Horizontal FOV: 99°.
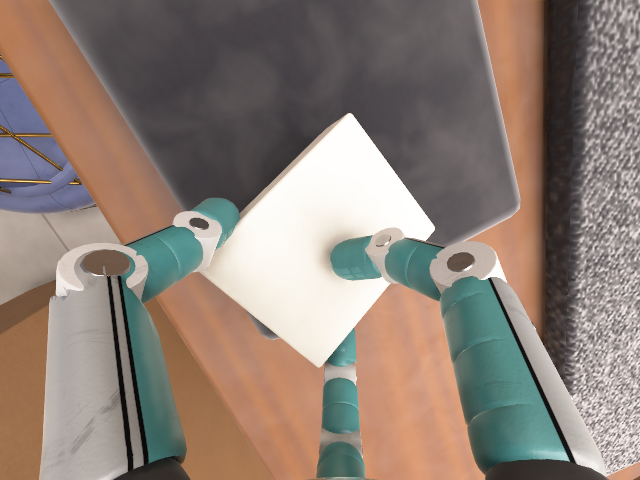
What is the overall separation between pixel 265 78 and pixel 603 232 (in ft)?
1.167

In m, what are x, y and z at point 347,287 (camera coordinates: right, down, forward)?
(0.014, 0.024, 0.139)

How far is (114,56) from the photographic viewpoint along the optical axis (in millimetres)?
161

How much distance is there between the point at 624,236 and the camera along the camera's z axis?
28.9 cm

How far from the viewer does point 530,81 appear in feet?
0.868

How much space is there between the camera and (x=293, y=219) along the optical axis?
0.125 metres

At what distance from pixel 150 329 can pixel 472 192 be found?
239 mm

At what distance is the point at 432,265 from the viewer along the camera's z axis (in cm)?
8.2

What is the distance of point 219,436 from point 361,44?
1.040 meters

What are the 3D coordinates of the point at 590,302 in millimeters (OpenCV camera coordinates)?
(298, 69, 303)

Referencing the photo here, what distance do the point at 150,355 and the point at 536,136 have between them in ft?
1.192

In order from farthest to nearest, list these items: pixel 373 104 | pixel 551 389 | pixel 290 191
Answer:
pixel 373 104 → pixel 290 191 → pixel 551 389

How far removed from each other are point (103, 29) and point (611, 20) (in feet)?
1.237

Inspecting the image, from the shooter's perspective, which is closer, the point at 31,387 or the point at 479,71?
the point at 479,71

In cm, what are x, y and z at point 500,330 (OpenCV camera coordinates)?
(3.8, 1.9, 5.7)

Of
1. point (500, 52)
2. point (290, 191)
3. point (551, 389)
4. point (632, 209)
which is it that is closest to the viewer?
point (551, 389)

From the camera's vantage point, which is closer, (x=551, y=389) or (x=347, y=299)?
(x=551, y=389)

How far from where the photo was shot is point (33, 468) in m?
0.375

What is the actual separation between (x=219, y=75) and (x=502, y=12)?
0.256 metres

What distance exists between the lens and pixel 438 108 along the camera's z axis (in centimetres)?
20.4

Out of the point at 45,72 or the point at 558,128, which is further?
the point at 558,128

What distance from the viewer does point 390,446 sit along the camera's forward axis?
0.348m

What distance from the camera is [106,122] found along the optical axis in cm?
20.9
